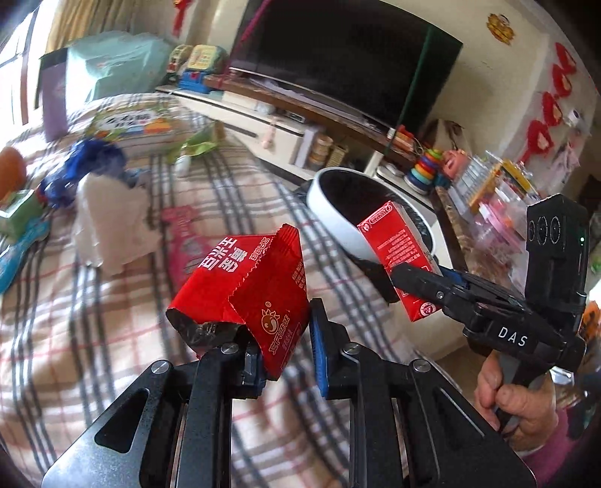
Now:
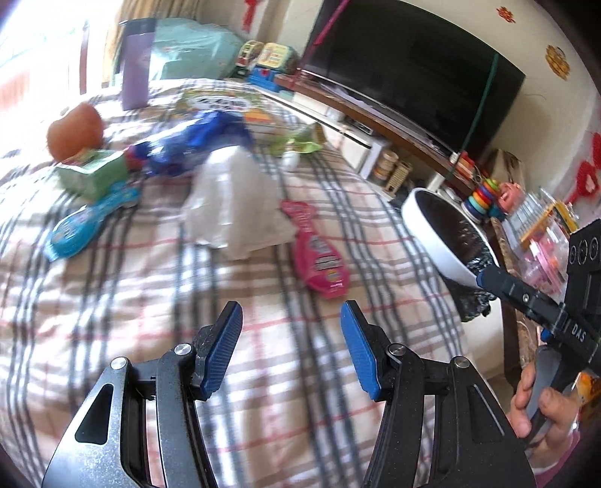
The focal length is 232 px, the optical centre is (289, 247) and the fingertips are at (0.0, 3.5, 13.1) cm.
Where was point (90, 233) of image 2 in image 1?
[14, 269]
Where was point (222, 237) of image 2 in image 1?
[99, 256]
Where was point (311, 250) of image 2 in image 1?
[183, 254]
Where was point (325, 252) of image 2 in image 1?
[198, 254]
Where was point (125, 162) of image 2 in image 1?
[36, 199]
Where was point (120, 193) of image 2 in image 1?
[34, 229]
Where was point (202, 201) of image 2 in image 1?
[80, 227]
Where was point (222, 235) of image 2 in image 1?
[98, 254]
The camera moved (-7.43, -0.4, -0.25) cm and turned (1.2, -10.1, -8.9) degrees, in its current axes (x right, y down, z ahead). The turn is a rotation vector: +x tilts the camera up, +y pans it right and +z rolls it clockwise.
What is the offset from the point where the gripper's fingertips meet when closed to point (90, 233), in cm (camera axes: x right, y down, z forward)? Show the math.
Match in image 1: (14, 269)
Lens distortion: too large to triangulate
Estimated depth ≈ 13.8 cm
Right of the camera ≈ -16.3 cm
Down from the camera ≈ -1.1 cm
Offset = (right, down, depth) − fingertips = (-16.3, -1.1, 13.8) − (0.0, 3.5, 13.1) = (-16.3, -4.6, 0.7) cm
Is that point where the fingertips would close? no
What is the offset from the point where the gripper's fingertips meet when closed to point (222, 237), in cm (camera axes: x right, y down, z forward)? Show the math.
Match in image 1: (99, 256)
Lens distortion: too large to triangulate
Estimated depth ≈ 16.3 cm
Right of the camera = (x − centre x) × depth ÷ focal length = (222 − 289) × 16.3 ÷ 232 = -4.7 cm
Down from the camera = (y − centre y) × depth ÷ focal length = (237 − 247) × 16.3 ÷ 232 = -0.7 cm
Offset = (right, down, depth) − fingertips = (-4.7, -0.7, 16.3) − (0.0, 3.5, 13.1) = (-4.7, -4.2, 3.2) cm
Is that point where the fingertips would close? no
